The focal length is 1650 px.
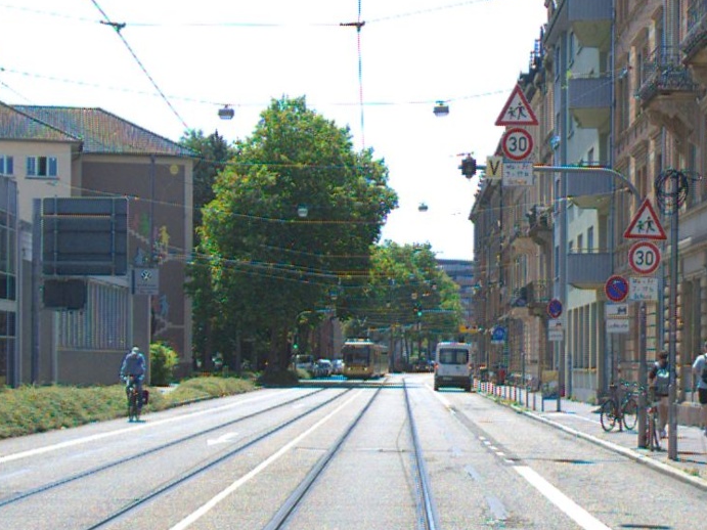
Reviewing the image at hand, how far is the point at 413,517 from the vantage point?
1620 centimetres

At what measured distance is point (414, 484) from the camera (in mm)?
20470

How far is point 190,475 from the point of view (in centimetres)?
2155

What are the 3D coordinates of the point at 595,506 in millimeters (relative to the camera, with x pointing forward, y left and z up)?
(17788, -2637, -2509)

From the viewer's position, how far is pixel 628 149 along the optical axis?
50.9 m

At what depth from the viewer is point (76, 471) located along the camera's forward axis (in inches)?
876

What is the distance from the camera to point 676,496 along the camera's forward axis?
63.9 ft

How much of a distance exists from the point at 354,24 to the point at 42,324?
4241 centimetres

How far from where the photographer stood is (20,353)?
188 feet

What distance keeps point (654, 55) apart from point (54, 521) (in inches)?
1307

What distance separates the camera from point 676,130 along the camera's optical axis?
4071 centimetres

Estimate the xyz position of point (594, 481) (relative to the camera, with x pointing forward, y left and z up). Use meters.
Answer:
(21.93, -3.24, -2.76)

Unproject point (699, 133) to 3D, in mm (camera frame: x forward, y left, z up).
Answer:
(38516, -8116, 2961)

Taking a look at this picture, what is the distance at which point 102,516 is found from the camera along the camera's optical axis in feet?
51.9
